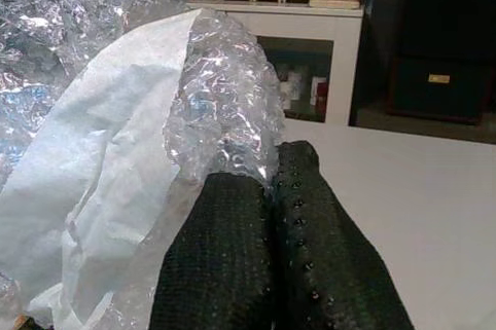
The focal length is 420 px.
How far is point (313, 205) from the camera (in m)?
0.071
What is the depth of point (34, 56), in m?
0.134
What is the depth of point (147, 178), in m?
0.105
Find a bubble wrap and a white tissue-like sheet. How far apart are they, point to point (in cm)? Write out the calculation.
Bubble wrap: pixel (26, 32), depth ≈ 13.4 cm
White tissue-like sheet: pixel (80, 200), depth ≈ 11.5 cm
Difference across the image ≈ 5.7 cm
Depth difference = 13.4 - 11.5 = 1.9 cm
Total distance = √(difference across the image² + depth difference²) = √(5.7² + 1.9²) = 6.0 cm
